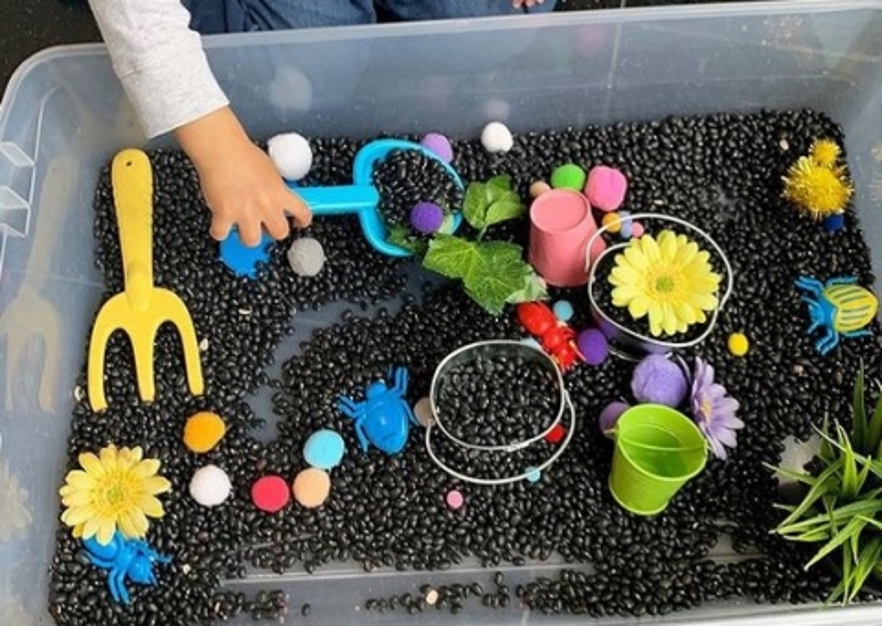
**Question:** From the camera's point of view, is the point at (561,92) more than 79 centimeters away? Write 1 for yes and 0 for no.
**Answer:** 1

**Question:** How far is it from the small pink bucket at (561,237) over to the green leafy plant at (482,256)? (Unit: cm)
**Answer:** 6 centimeters

**Question:** Guess how far the green leafy plant at (482,256) is from the lens. (Unit: cm)
**Answer:** 122 centimeters

**Question:** distance the point at (210,314) and the point at (561,92)
(Unit: cm)
**Answer:** 34 centimeters

**Question:** Guess how far the small pink bucket is from the lens. (Unit: cm)
**Answer:** 122 centimeters

**Question:** Work out how far the point at (399,151) is from the camera's viewpoint. (Unit: cm)
**Answer:** 127 centimeters

**Question:** I'm wondering how far the point at (399,151) is from the point at (357,144). (Unit: cm)
**Answer:** 6 centimeters

